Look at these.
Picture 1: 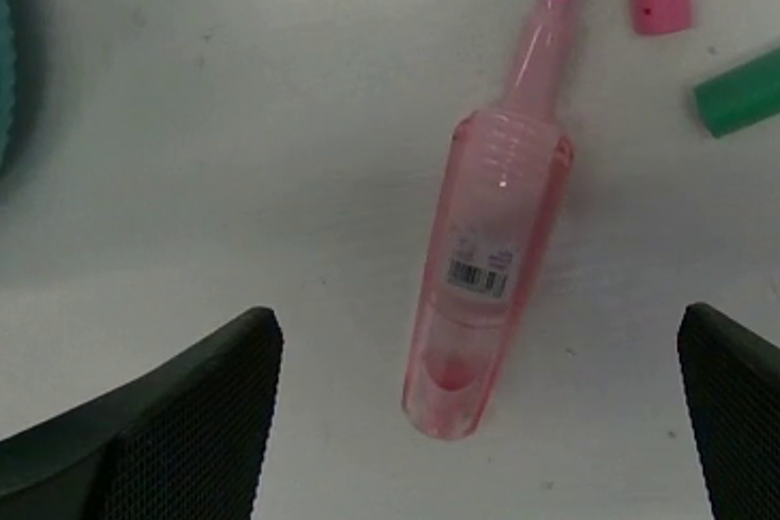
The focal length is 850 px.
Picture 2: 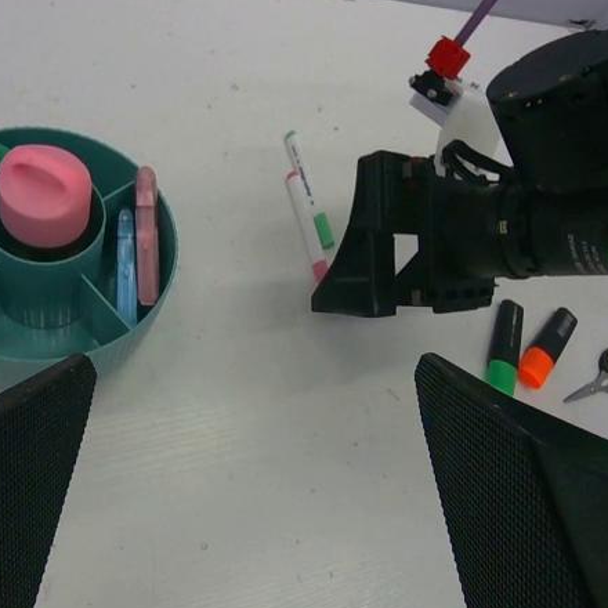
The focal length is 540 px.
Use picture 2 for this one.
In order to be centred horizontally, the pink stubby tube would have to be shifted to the right.
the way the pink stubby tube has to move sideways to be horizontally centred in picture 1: left.
